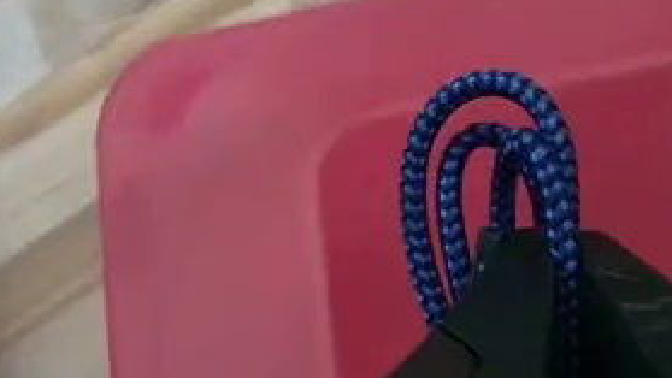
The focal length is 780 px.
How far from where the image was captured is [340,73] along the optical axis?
21.4 cm

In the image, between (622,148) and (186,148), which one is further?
(186,148)

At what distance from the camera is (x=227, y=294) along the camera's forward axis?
22.6 centimetres

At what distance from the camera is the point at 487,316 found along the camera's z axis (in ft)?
0.254

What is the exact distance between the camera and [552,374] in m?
0.071

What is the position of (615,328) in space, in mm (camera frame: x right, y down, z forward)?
(28, 14, 75)

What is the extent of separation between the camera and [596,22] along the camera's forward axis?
18.4cm

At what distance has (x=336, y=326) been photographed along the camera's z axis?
0.211 m

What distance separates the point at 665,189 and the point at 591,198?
0.018 meters

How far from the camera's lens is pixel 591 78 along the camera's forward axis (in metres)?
0.184

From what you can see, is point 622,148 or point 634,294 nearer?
point 634,294

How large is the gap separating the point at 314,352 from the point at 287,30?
8.8cm

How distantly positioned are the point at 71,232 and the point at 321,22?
0.099 metres

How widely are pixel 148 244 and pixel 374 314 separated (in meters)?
0.072

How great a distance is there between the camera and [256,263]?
0.729 ft

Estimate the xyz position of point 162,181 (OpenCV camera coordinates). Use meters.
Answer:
(-0.048, -0.003, 0.237)

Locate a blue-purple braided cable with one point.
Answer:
[490, 157]
